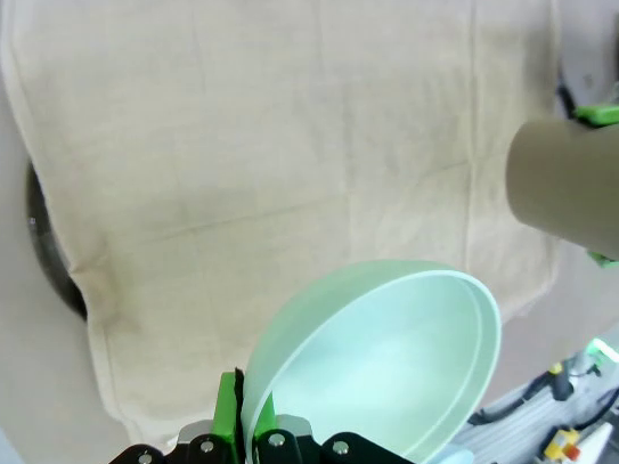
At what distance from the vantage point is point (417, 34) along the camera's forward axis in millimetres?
262

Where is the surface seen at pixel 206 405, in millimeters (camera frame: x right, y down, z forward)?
(-72, 124, 272)

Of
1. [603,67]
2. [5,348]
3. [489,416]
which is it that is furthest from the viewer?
[489,416]

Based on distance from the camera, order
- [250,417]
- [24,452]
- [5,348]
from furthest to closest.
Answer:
[24,452] > [5,348] > [250,417]

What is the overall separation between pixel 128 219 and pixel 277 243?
97mm

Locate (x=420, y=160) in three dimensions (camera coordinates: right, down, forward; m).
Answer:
(0.081, -0.052, 0.291)

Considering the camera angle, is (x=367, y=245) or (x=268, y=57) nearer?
(x=268, y=57)

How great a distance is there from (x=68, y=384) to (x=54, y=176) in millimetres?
156

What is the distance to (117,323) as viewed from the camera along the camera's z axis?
0.24 meters

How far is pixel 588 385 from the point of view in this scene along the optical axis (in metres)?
0.77

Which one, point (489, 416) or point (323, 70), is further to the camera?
point (489, 416)

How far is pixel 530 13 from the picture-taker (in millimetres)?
277

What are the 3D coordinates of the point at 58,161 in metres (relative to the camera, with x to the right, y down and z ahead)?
(-0.141, -0.042, 0.203)

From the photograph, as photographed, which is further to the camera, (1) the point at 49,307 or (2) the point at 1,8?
(1) the point at 49,307

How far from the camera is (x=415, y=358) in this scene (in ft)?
0.60

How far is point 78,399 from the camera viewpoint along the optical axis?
258 mm

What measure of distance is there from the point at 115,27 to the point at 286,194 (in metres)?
0.15

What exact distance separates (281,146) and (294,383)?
14.6cm

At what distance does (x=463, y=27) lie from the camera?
27.0 cm

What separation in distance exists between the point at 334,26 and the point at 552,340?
43.6 cm

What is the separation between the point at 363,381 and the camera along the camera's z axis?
0.610 feet

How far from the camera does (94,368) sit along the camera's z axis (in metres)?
0.26

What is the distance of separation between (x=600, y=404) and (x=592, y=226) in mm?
1147
